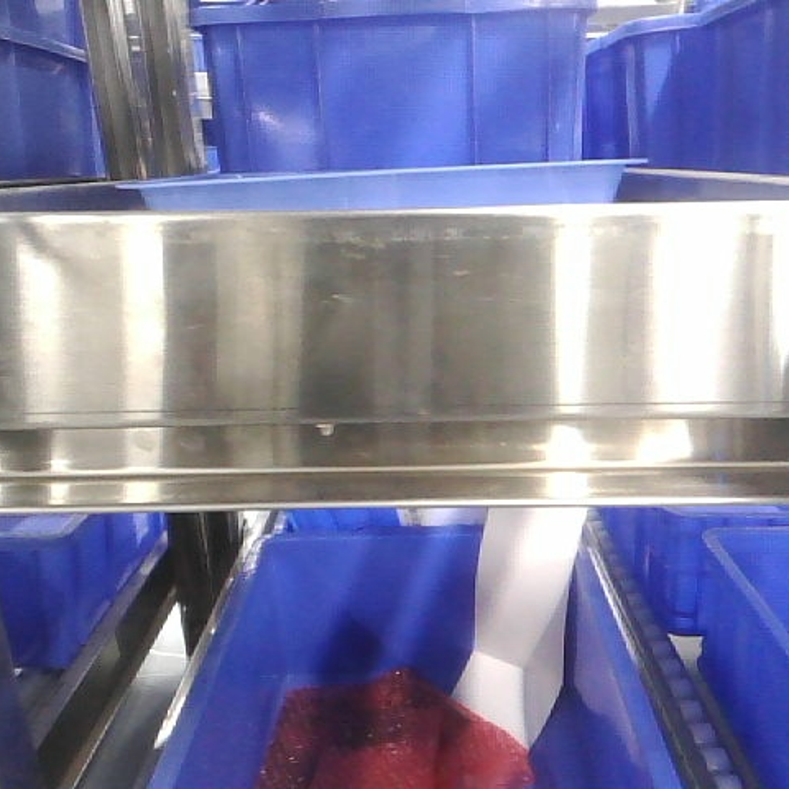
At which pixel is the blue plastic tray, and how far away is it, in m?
(526, 184), 0.490 m
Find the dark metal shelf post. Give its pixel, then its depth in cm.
(140, 51), 95.8 cm
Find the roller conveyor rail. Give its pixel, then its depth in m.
(651, 650), 0.983 m
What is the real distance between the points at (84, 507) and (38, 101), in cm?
78.0
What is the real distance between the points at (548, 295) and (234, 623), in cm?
57.1
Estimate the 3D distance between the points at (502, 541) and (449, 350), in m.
0.627
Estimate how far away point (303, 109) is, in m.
0.726
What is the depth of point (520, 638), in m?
0.863
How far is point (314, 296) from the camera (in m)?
0.255
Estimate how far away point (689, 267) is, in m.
0.253
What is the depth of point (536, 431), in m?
0.299
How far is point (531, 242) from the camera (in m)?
0.251
